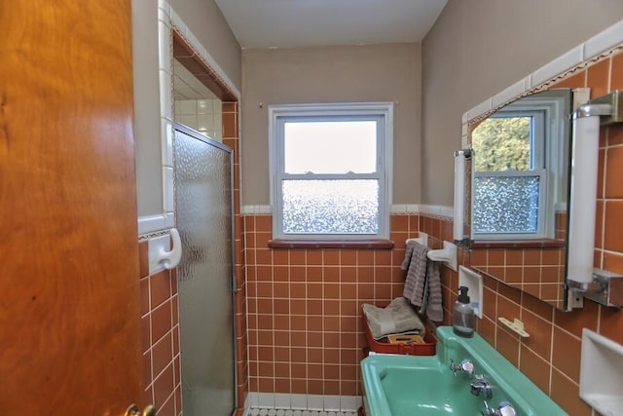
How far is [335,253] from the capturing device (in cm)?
193

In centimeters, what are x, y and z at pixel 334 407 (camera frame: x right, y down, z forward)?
(15, 135, 197)

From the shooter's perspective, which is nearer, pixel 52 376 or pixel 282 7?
pixel 52 376

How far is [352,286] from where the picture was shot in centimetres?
194

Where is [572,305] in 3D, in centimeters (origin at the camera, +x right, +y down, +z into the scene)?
(64, 24, 71)

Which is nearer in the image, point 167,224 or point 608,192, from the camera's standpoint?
point 608,192

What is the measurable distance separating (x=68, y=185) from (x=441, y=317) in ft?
5.26

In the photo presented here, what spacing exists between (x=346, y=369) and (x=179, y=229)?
148cm

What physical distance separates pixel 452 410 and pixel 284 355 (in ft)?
3.88

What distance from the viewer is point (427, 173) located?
1799mm

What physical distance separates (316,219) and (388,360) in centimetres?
103

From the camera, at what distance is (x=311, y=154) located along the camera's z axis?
2006mm

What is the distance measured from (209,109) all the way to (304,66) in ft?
2.48

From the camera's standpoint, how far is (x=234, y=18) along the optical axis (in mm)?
1631

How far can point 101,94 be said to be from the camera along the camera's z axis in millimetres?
588

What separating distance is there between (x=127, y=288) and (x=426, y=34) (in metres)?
2.02

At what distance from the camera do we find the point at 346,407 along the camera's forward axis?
1.97 metres

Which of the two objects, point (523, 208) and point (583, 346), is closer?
point (583, 346)

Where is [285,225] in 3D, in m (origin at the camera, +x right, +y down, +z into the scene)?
(-0.18, 0.12, 2.02)

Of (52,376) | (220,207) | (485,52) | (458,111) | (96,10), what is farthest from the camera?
(220,207)

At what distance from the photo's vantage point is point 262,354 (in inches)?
79.3

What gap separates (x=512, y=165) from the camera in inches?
37.5

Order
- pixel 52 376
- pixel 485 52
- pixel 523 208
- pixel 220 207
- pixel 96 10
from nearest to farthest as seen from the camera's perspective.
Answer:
pixel 52 376, pixel 96 10, pixel 523 208, pixel 485 52, pixel 220 207
